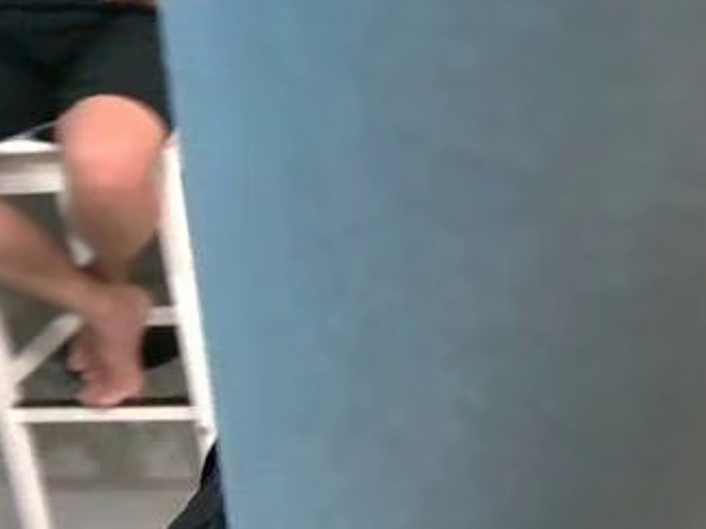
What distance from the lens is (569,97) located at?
48 millimetres

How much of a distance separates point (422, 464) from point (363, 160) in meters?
0.019

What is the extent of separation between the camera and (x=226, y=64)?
56mm

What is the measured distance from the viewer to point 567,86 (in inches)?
1.89

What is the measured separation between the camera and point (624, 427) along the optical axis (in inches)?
2.04

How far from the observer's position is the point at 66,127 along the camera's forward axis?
1073 millimetres

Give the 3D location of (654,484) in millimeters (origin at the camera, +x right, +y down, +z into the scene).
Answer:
(18, 13, 53)

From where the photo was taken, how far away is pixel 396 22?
0.050 meters

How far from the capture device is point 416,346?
54mm

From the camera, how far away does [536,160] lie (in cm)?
4.9

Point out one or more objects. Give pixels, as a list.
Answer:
- person (1, 16)

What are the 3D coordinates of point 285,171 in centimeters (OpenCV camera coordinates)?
(-0.4, -0.6, 5.5)
